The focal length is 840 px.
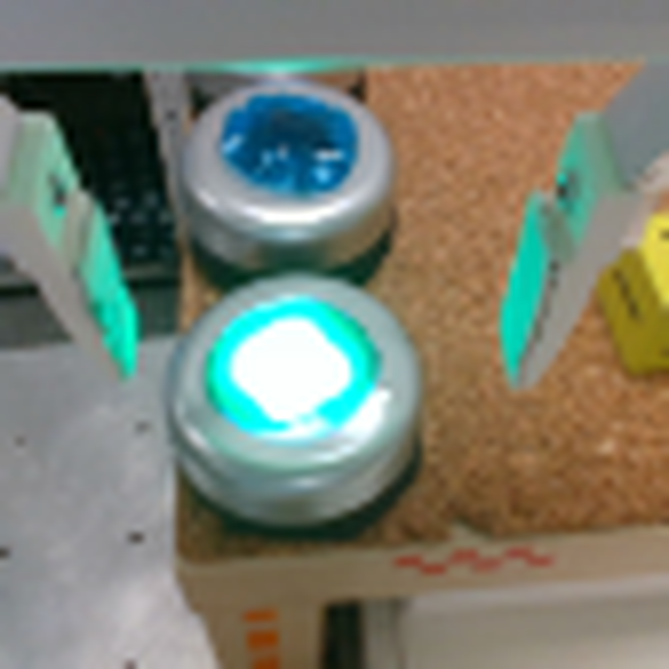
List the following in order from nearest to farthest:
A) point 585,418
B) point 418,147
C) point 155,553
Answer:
point 585,418
point 418,147
point 155,553

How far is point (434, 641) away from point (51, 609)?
0.430 metres

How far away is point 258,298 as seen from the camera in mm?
222

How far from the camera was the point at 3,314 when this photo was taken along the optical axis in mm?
1871

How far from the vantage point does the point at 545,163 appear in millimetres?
306

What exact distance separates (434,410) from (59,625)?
500 millimetres

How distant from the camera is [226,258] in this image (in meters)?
0.253

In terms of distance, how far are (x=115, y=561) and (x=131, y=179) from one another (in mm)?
1491

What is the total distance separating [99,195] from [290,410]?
189.9cm

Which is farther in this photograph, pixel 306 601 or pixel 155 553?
pixel 155 553

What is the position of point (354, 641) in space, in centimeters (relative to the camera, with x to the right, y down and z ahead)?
(0.5, 12.8, 35.4)

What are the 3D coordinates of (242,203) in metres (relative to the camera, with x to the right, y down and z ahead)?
(-0.028, -0.038, 0.240)

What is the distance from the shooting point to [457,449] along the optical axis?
0.238 meters

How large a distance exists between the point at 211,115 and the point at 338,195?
4.9 cm

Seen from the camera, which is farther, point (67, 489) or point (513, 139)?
point (67, 489)

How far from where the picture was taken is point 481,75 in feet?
1.094

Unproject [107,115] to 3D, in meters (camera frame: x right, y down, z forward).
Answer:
(-0.515, -0.486, 1.853)

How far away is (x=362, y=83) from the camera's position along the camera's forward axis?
1.011ft

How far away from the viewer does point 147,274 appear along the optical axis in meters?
1.837

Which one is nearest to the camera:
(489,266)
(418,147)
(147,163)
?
(489,266)

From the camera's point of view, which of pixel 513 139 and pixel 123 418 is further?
pixel 123 418

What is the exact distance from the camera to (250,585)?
0.771ft

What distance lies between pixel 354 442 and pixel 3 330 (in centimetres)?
181.8
